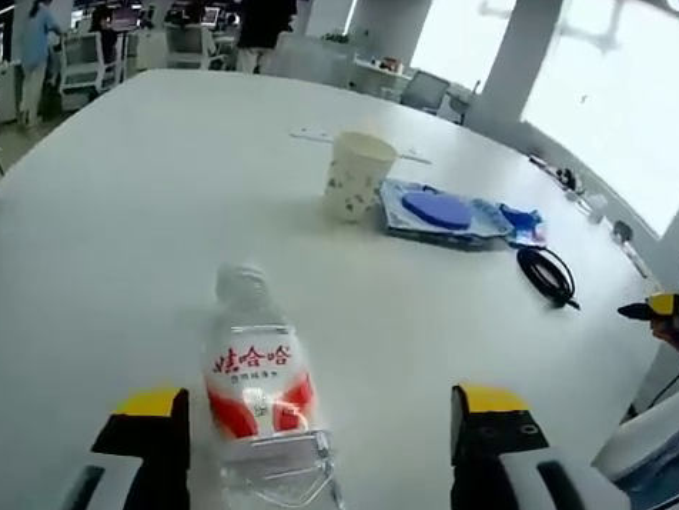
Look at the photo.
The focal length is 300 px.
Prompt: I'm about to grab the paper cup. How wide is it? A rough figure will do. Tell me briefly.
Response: In reality, the paper cup is 5 centimetres wide.

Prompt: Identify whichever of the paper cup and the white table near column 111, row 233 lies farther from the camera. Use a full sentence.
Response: Depth comparison of the paper cup and the white table: the farther is the paper cup.

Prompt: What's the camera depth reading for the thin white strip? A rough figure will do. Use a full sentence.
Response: The camera sees the thin white strip at a depth of 50 centimetres.

